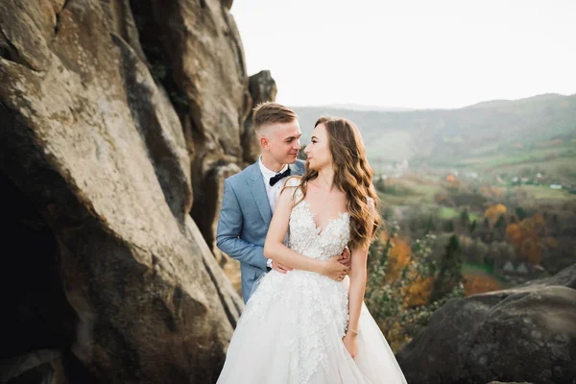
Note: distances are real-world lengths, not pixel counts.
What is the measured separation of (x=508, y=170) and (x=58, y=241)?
73477 millimetres

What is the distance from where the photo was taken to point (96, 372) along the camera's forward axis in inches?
215

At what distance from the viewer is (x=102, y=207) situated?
4.55m

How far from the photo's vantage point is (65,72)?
15.3ft

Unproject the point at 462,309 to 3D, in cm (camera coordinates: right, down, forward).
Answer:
(240, 162, 559)

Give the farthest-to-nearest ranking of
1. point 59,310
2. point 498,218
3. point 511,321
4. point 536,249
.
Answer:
point 498,218
point 536,249
point 59,310
point 511,321

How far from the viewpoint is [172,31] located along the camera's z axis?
327 inches

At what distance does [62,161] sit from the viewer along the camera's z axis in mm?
4168

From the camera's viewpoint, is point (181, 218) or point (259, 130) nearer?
point (259, 130)

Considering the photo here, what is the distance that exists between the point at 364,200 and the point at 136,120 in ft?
13.9

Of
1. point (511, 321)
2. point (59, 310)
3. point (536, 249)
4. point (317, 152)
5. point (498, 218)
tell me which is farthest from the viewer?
point (498, 218)

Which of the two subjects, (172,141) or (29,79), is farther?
(172,141)

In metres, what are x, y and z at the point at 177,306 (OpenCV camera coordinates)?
(-1.48, 1.53, 5.40)

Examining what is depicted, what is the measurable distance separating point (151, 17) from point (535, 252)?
4150 cm

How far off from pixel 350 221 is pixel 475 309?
3.35 meters

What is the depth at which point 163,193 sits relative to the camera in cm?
638

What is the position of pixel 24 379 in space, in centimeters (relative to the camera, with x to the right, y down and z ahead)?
(-351, 250, 539)

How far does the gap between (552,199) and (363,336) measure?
5079cm

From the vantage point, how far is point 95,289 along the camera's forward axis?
16.1 feet

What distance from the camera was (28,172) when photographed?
4008 millimetres

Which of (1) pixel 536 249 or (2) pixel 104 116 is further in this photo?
(1) pixel 536 249

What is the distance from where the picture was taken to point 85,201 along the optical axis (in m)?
4.36

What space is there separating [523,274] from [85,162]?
43.6 metres
